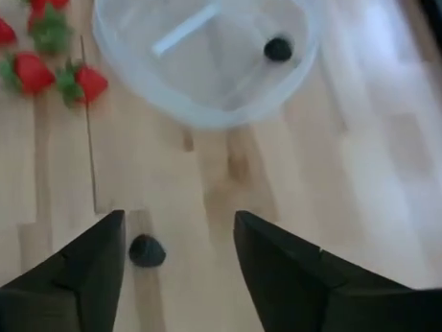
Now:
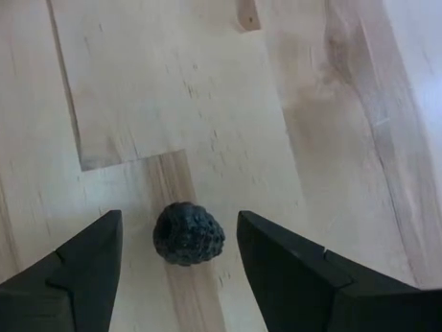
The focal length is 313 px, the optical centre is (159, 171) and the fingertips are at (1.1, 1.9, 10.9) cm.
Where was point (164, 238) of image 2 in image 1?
[134, 250]
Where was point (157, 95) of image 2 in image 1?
[139, 179]
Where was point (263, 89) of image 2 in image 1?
[193, 181]
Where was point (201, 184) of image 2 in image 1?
[157, 226]
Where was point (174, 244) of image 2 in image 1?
[139, 253]
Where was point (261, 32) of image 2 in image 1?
[194, 152]
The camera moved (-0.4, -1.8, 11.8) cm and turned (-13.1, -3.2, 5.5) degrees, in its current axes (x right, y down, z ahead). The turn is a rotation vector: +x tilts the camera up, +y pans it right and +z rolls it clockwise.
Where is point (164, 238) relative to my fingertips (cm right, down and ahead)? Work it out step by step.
Same point in image 1: (134, 250)
Lens distortion: small
Without the rotation = (134, 250) rotated by (13.1, 3.2, -5.5) degrees = (156, 178)
Disparity in y = 178 − 238 = -60 px
Pixels from centre = 178 − 171 = 7 px
Depth = (focal length × move down − pixels from centre × move ahead) / disparity = (313 × (-1.8) − 7 × 11.8) / (-60) = (-563.4 − 82.6) / (-60) = -646 / (-60) = 10.8 cm
Right of the camera = (x − centre x) × depth / focal length = (164 − 159) × 10.8 / 313 = 0.2 cm
Down from the camera = (y − centre y) × depth / focal length = (238 − 171) × 10.8 / 313 = 2.3 cm
Offset = (right, down, depth) − fingertips = (0.2, 2.3, 10.8) − (1.1, 1.9, 10.9) = (-0.9, 0.4, -0.1) cm
Between the fingers? yes
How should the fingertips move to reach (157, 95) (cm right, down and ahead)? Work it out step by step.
Same point in image 1: (139, 179)
Lens distortion: small
Without the rotation = (139, 179) rotated by (13.1, 3.2, -5.5) degrees = (154, 108)
Disparity in y = 108 − 95 = 13 px
Pixels from centre = 108 − 171 = -63 px
Depth = (focal length × move down − pixels from centre × move ahead) / disparity = (313 × (-1.8) − (-63) × 11.8) / 13 = (-563.4 − (-743.4)) / 13 = 180 / 13 = 13.8 cm
Right of the camera = (x − centre x) × depth / focal length = (157 − 159) × 13.8 / 313 = -0.1 cm
Down from the camera = (y − centre y) × depth / focal length = (95 − 171) × 13.8 / 313 = -3.4 cm
Offset = (right, down, depth) − fingertips = (-0.1, -3.4, 13.8) − (1.1, 1.9, 10.9) = (-1.2, -5.3, 2.9) cm
Between the fingers? no
